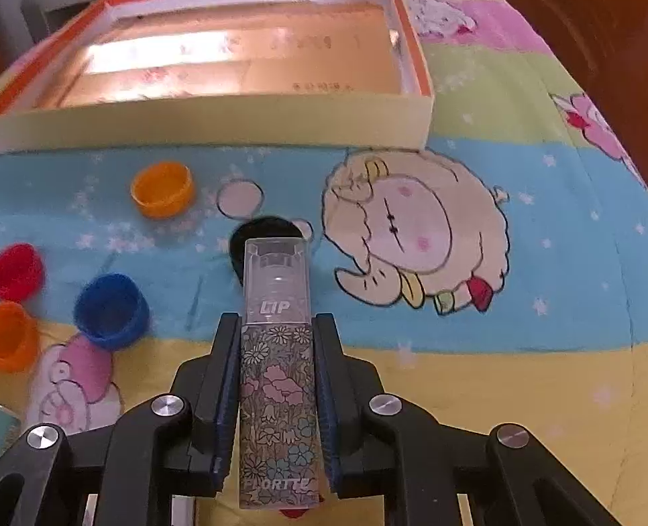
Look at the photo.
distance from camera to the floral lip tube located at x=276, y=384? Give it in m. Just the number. 0.105
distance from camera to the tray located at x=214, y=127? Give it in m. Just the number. 0.207
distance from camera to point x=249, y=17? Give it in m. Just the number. 0.314
